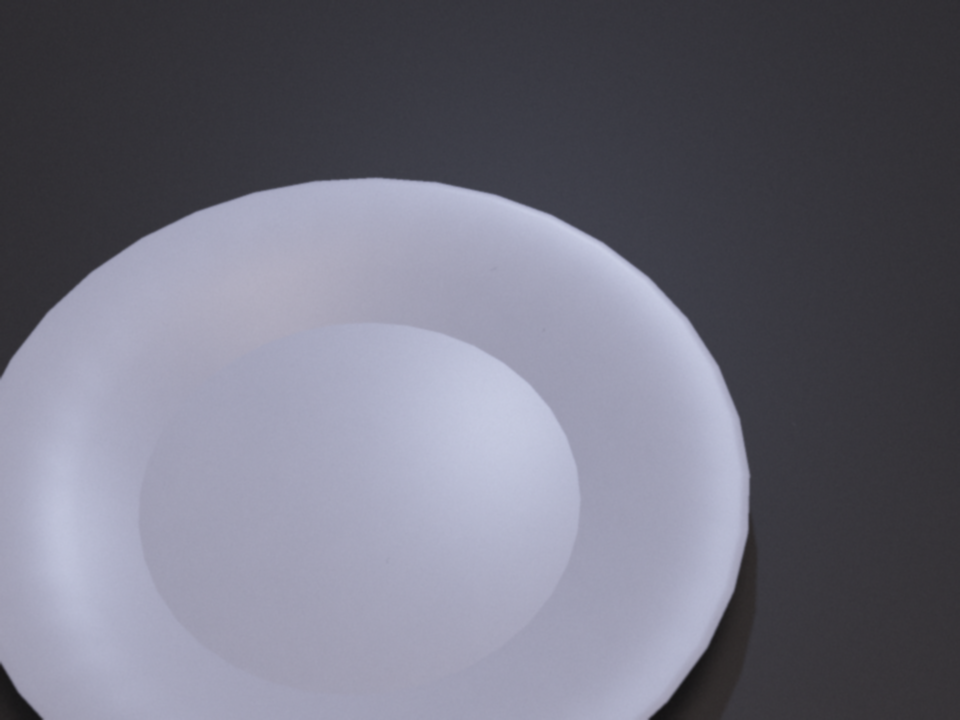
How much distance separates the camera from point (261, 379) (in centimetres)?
63.5

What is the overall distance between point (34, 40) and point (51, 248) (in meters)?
0.102

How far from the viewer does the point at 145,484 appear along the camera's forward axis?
2.006 feet

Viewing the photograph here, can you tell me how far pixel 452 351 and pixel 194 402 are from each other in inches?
3.29

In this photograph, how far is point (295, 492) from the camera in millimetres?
609

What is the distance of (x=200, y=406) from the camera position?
2.063ft

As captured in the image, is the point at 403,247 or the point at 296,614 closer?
the point at 296,614

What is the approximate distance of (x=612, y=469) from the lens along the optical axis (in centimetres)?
60.9

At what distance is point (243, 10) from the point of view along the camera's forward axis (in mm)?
742

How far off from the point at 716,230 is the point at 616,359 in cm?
7.5

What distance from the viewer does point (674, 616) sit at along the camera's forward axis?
56.9 cm

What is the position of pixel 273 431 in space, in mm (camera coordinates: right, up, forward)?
(-64, -22, 623)

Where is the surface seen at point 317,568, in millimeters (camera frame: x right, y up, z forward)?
(-48, -62, 593)

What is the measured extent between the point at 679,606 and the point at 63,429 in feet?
0.643

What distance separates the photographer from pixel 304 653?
22.68 inches

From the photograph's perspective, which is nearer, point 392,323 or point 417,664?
point 417,664

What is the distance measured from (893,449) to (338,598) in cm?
17.9

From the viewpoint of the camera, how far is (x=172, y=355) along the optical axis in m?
0.636

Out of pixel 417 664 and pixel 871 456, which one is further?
pixel 871 456

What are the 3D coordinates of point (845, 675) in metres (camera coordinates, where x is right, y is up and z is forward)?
(0.105, -0.091, 0.576)
